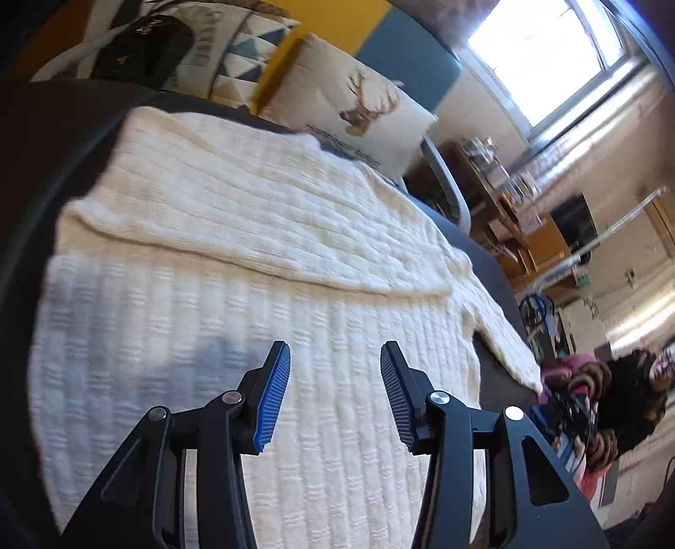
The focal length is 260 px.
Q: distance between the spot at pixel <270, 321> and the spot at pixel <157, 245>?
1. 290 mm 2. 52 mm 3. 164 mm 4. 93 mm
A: 4
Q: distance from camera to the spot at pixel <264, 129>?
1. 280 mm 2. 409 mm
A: 1
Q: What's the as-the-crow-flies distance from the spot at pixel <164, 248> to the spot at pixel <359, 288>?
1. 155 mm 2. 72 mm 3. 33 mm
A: 1
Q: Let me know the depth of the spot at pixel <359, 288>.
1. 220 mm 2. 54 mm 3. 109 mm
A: 1
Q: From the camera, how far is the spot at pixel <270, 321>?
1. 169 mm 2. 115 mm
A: 1
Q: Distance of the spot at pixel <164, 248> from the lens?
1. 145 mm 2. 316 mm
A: 1
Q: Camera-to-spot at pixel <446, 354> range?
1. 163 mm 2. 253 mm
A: 2
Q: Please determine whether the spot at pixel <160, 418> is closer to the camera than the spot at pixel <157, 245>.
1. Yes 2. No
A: 1
